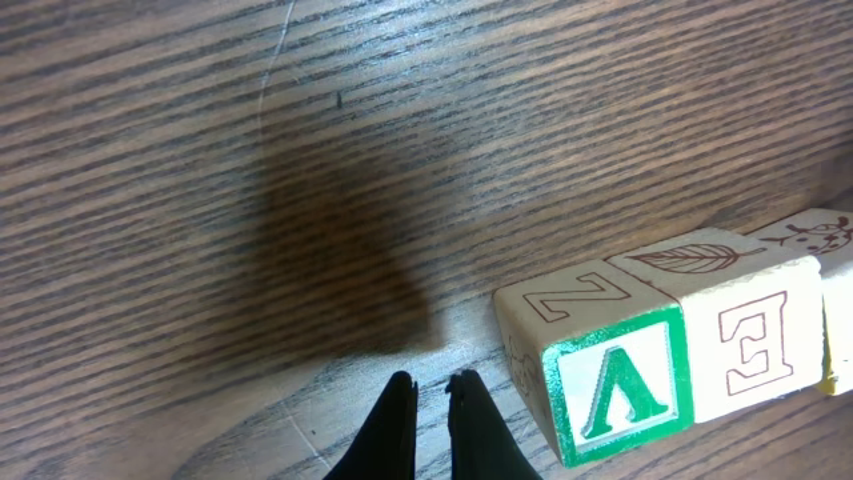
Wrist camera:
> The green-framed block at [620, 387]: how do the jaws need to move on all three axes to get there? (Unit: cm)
right by 3.9 centimeters, up by 0.9 centimeters and back by 0.7 centimeters
